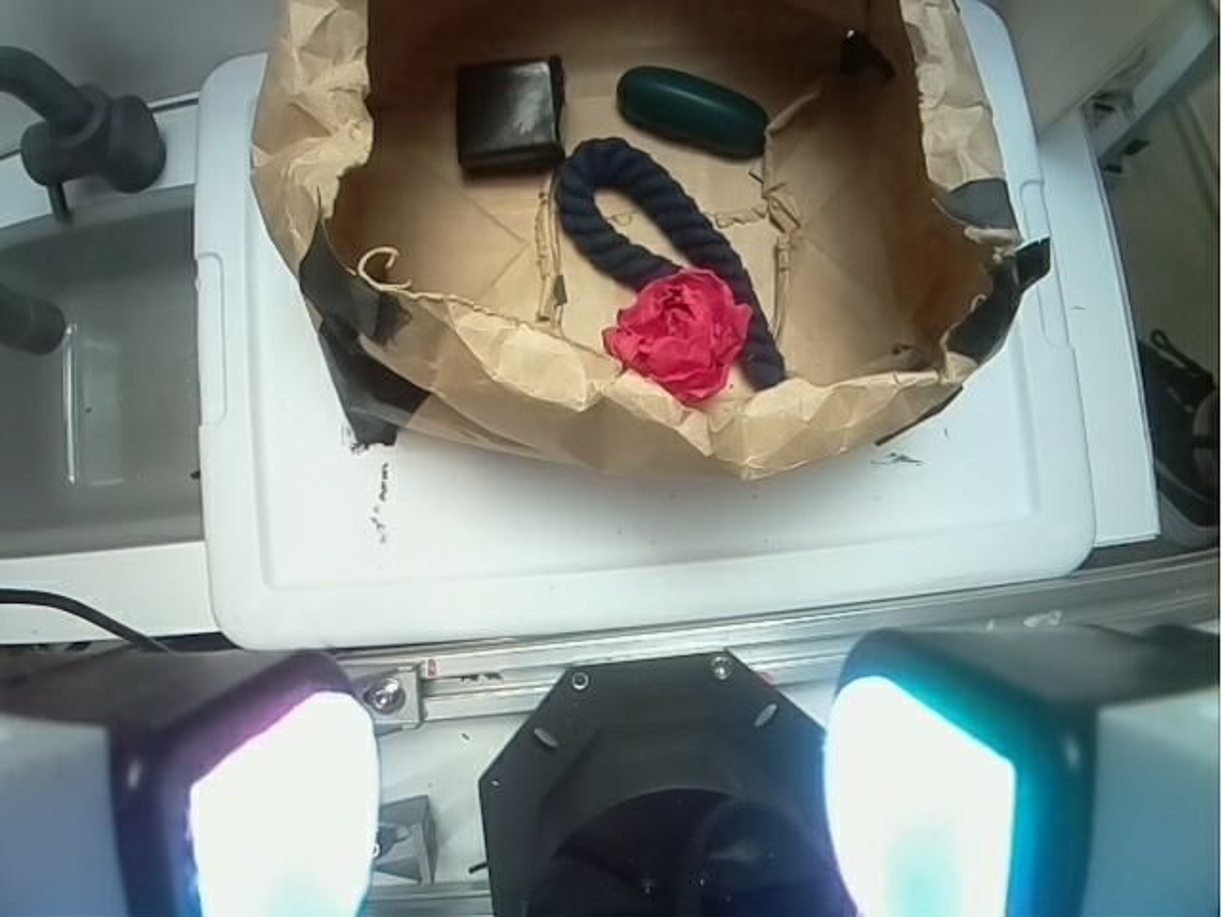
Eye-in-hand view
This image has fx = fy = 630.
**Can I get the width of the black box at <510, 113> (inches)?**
1.8 inches

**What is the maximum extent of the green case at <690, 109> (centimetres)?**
7.0 centimetres

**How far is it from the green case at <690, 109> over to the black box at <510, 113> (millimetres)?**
80 millimetres

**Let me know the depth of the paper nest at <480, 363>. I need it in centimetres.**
17.0 centimetres

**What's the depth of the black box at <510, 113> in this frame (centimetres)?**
26.8 centimetres

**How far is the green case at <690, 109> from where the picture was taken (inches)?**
10.8 inches

